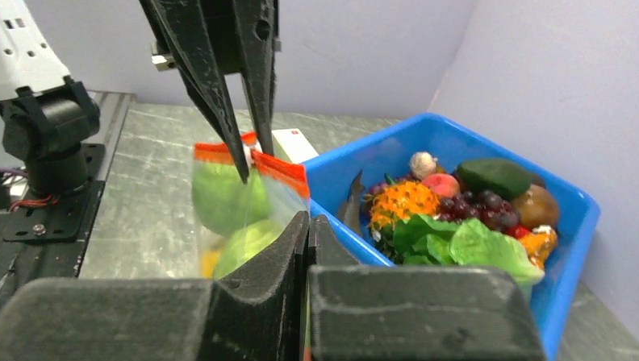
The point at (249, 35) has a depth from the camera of 17.0 centimeters.
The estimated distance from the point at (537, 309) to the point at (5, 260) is 55.7 centimeters.
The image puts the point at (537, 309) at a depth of 34.2 centimeters.
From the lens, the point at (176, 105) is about 72.2 centimeters away.
